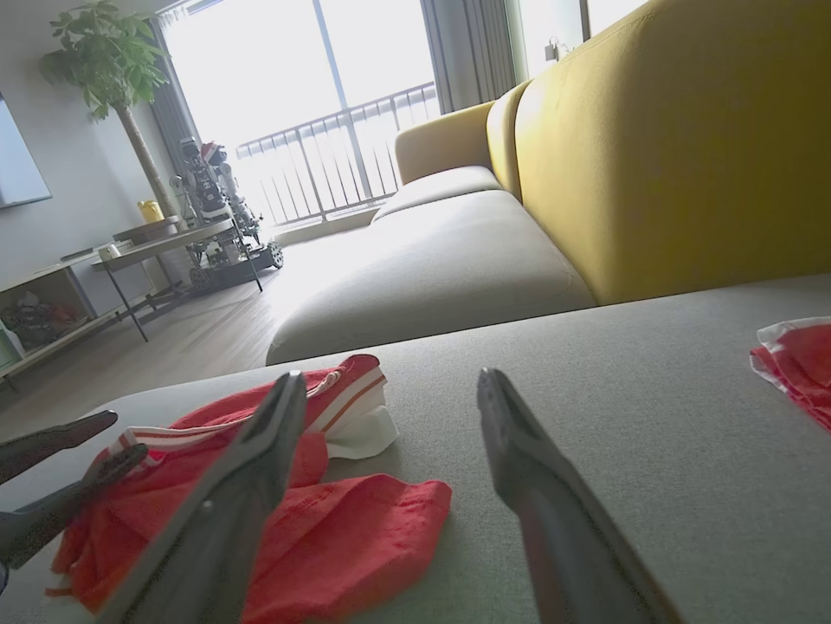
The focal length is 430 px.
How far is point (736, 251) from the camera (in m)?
0.519
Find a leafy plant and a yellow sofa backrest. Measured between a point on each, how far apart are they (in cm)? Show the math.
Leafy plant: at (105, 59), depth: about 284.1 cm
Yellow sofa backrest: at (705, 128), depth: about 47.9 cm
Offset across the image: about 287.9 cm
Depth offset = 284.1 - 47.9 = 236.2 cm
Straight-line distance = sqrt(offset across the image^2 + depth offset^2) = sqrt(287.9^2 + 236.2^2) = 372.4 cm
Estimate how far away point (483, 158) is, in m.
2.650
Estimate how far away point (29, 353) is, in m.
2.130
